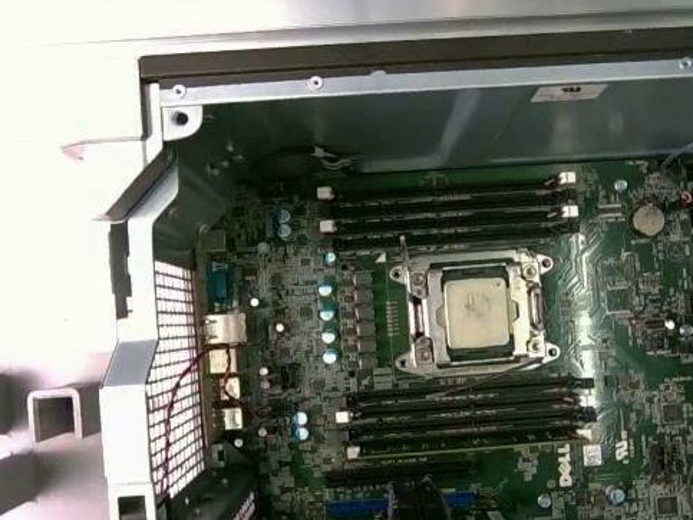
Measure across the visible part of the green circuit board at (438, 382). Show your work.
Physical size ≈ 28.6 cm
Edge pixels: (239, 390), (692, 372)
Apparent size = sqrt((692 - 239)^2 + (390 - 372)^2) = 453 px
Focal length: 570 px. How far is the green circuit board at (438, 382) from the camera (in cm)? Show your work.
Distance = focal length * physical size / apparent size = 570 * 28.6 / 453 = 36.0 cm
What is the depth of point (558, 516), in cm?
35.6
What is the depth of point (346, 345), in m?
0.35
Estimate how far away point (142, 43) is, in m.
0.37
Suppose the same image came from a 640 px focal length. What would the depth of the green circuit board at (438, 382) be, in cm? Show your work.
Distance = focal length * physical size / apparent size = 640 * 28.6 / 453 = 40.4 cm
